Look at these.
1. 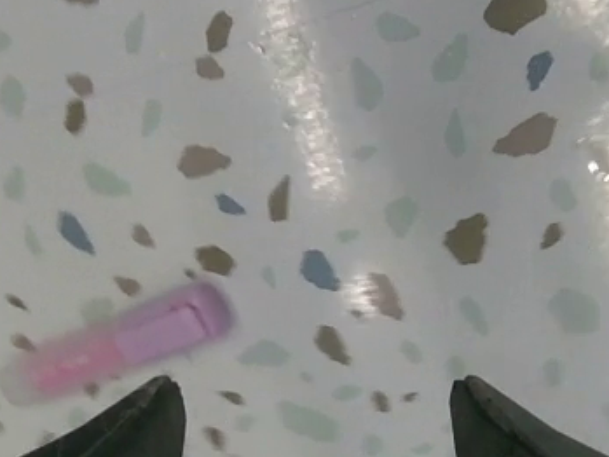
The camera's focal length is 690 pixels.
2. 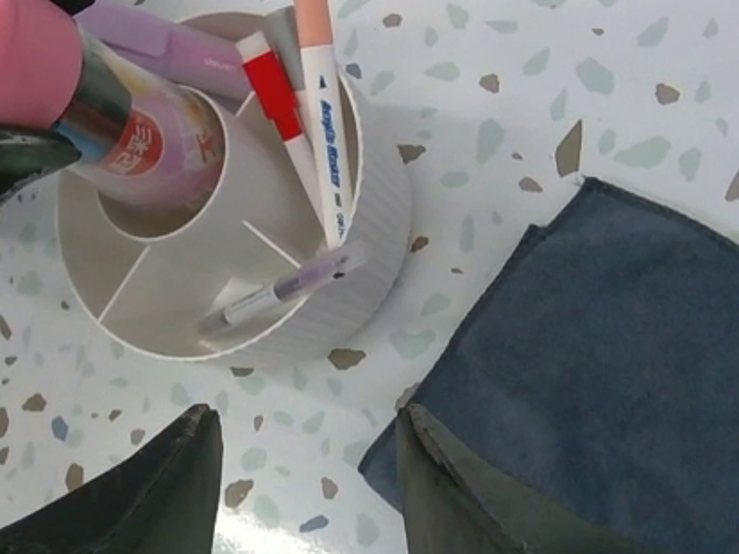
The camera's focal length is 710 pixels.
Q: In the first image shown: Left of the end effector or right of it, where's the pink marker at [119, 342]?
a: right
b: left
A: b
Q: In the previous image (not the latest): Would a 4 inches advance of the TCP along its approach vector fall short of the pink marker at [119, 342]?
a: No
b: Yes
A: a
